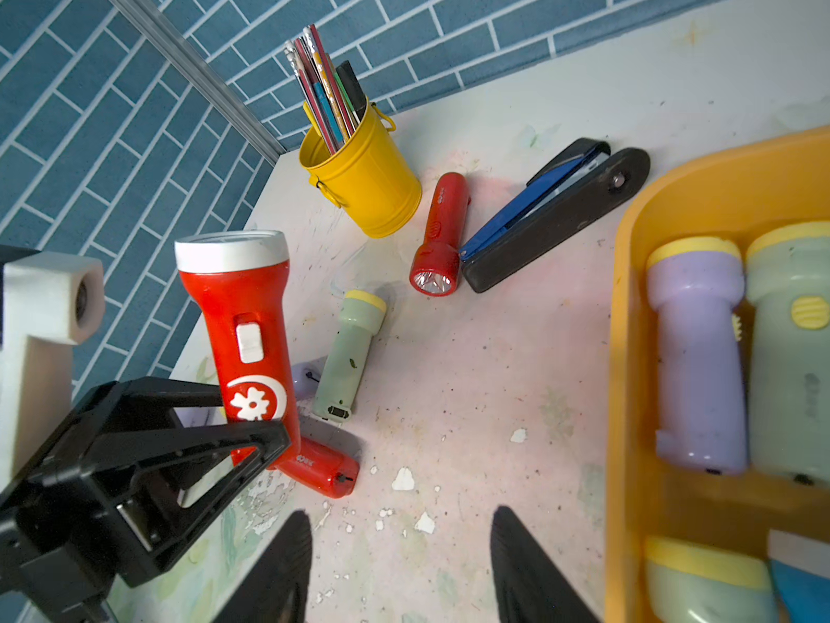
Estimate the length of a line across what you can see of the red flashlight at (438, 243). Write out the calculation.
Actual size ≈ 12.5 cm
Endpoints: (430, 295), (451, 172)
Apparent size = √((451 − 430)² + (295 − 172)²) = 125 px
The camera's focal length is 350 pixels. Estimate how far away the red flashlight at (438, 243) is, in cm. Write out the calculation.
Distance from the camera = focal length × actual size ÷ apparent size = 350 × 12.5 ÷ 125 = 35.0 cm
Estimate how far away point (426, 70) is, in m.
0.52
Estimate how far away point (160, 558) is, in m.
0.16
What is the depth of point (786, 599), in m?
0.14
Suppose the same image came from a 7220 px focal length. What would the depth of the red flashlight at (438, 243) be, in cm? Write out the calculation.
Distance from the camera = focal length × actual size ÷ apparent size = 7220 × 12.5 ÷ 125 = 722.0 cm
